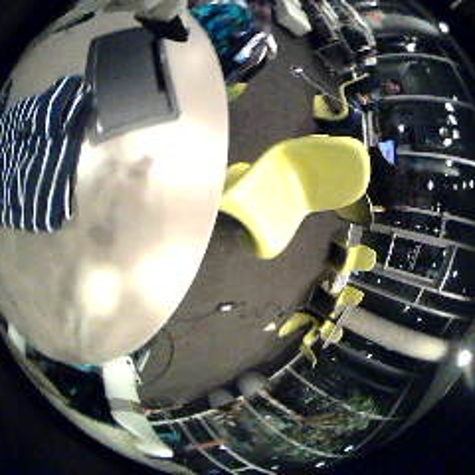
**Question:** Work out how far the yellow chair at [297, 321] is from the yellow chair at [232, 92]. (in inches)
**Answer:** 113.5 inches

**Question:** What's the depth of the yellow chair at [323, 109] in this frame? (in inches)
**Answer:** 61.2 inches

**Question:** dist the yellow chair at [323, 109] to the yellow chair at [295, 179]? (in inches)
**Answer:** 60.9 inches

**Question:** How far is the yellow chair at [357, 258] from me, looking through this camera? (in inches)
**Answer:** 81.9 inches

